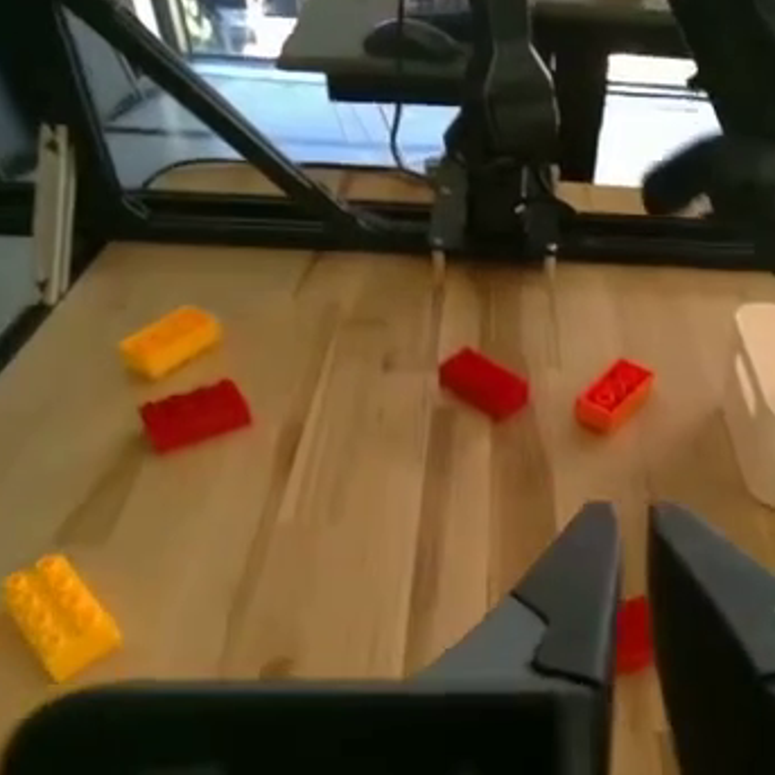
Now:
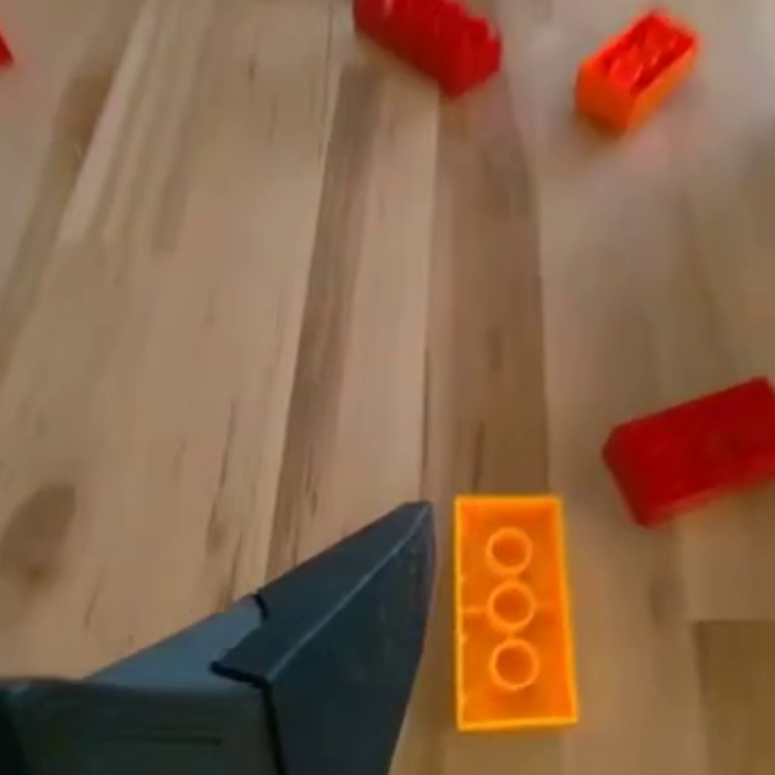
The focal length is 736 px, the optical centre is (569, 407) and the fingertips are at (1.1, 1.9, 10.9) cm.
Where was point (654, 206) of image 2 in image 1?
[627, 477]
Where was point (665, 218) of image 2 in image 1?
[635, 484]
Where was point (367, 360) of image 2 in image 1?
[452, 584]
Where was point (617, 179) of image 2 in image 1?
[604, 463]
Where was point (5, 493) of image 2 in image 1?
[254, 663]
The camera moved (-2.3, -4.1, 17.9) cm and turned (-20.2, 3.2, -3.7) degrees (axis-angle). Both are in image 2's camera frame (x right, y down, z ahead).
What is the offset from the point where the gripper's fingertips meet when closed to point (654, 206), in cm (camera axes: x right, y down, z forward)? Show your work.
Same point in image 1: (627, 477)
Lens distortion: small
With the camera's turn undone = (627, 477) rotated by (20.2, -3.2, 3.7) degrees = (590, 216)
Parallax in x = 590 - 654 = -64 px
Pixels from centre = 590 - 569 = 21 px
Depth = (focal length × move right - pixels from centre × move ahead) / parallax = (736 × (-2.3) - 21 × 17.9) / (-64) = (-1692.8 - 375.9) / (-64) = -2068.7 / (-64) = 32.3 cm
Right of the camera = (x - centre x) × depth / focal length = (654 - 569) × 32.3 / 736 = 3.7 cm
Down from the camera = (y - centre y) × depth / focal length = (206 - 407) × 32.3 / 736 = -8.8 cm
From the fingertips = (right, down, depth) - fingertips = (3.7, -8.8, 32.3) - (1.1, 1.9, 10.9) = (2.6, -10.7, 21.4) cm
Between the fingers? no
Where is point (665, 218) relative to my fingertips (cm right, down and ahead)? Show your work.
Same point in image 1: (635, 484)
Lens distortion: small
With the camera's turn undone = (635, 484) rotated by (20.2, -3.2, 3.7) degrees = (598, 224)
Parallax in x = 598 - 665 = -67 px
Pixels from centre = 598 - 569 = 29 px
Depth = (focal length × move right - pixels from centre × move ahead) / parallax = (736 × (-2.3) - 29 × 17.9) / (-67) = (-1692.8 - 519.1) / (-67) = -2211.9 / (-67) = 33.0 cm
Right of the camera = (x - centre x) × depth / focal length = (665 - 569) × 33.0 / 736 = 4.3 cm
Down from the camera = (y - centre y) × depth / focal length = (218 - 407) × 33.0 / 736 = -8.5 cm
From the fingertips = (right, down, depth) - fingertips = (4.3, -8.5, 33.0) - (1.1, 1.9, 10.9) = (3.2, -10.4, 22.1) cm
Between the fingers? no
